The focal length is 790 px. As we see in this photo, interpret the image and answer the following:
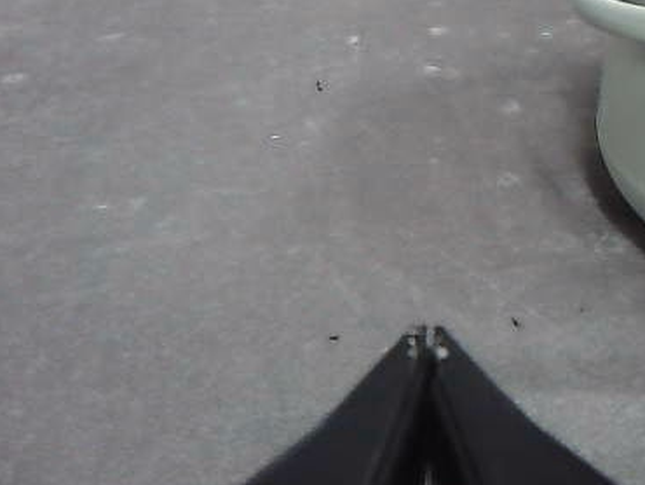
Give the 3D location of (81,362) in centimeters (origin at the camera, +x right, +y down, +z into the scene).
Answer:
(-9.2, 4.6, 32.6)

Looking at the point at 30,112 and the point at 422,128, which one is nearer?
the point at 422,128

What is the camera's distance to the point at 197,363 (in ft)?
1.04

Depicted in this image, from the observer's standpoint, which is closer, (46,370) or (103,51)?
(46,370)

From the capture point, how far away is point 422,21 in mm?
606

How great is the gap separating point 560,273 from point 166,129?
0.26 meters

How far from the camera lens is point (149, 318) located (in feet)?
1.13

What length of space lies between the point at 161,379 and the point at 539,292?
154 millimetres

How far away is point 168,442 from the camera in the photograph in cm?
28.7

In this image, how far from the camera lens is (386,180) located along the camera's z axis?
41.7 cm

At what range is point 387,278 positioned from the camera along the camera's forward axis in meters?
0.35

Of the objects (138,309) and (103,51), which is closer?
(138,309)

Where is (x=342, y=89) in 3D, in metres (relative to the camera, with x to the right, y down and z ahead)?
(0.013, -0.100, 0.515)

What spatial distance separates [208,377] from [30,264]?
12.4 centimetres

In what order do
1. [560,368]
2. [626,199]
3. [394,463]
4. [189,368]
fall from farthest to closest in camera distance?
1. [626,199]
2. [189,368]
3. [560,368]
4. [394,463]

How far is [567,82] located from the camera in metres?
0.49

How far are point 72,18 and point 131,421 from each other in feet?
1.58

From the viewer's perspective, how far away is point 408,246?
0.36 m

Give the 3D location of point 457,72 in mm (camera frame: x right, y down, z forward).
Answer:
(91, -115, 523)

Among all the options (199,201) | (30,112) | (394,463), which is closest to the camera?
(394,463)

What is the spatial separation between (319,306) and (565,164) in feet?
0.53

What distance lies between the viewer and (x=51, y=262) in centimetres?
38.5

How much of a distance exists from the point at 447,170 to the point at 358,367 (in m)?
0.15
